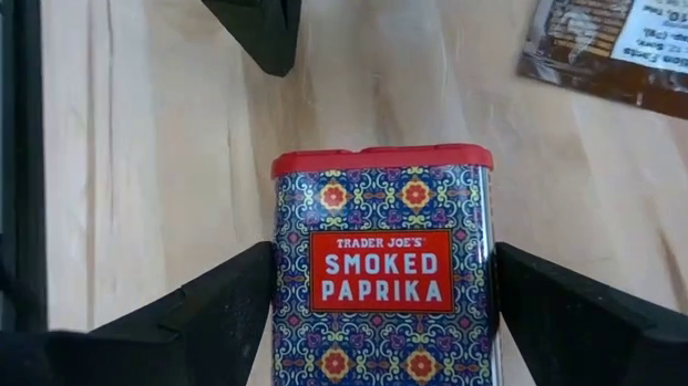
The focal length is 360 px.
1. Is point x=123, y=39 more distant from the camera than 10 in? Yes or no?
No
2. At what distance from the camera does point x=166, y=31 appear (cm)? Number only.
15.5
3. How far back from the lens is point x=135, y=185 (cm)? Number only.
14.6
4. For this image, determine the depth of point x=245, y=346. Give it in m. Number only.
0.084
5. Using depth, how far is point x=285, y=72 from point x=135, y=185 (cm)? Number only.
7.6
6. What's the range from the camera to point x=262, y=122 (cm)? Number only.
14.5
